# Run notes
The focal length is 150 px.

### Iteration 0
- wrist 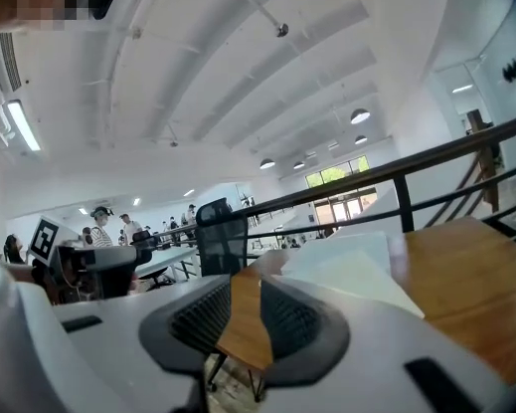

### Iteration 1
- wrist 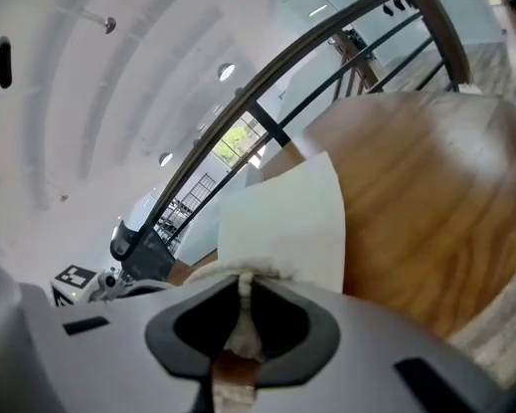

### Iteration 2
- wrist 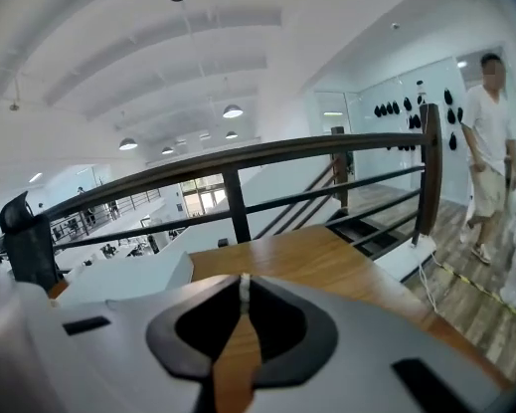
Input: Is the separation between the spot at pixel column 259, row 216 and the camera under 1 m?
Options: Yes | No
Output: No
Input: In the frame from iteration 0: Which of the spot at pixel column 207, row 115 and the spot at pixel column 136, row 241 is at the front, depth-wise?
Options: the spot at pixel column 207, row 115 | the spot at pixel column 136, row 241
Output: the spot at pixel column 136, row 241
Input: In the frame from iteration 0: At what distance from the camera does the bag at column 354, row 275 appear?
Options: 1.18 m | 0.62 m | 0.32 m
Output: 0.32 m
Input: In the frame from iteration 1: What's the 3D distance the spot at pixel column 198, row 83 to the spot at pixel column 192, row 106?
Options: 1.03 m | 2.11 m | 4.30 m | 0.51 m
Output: 1.03 m
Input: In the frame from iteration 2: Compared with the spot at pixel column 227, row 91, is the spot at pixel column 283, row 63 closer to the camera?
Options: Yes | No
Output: Yes
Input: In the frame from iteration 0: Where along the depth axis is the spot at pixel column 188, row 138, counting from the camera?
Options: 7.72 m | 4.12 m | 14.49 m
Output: 4.12 m
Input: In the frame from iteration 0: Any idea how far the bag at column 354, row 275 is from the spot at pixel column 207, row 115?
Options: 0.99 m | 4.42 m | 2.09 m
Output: 4.42 m
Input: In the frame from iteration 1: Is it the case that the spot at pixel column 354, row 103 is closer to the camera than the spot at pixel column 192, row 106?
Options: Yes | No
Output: Yes
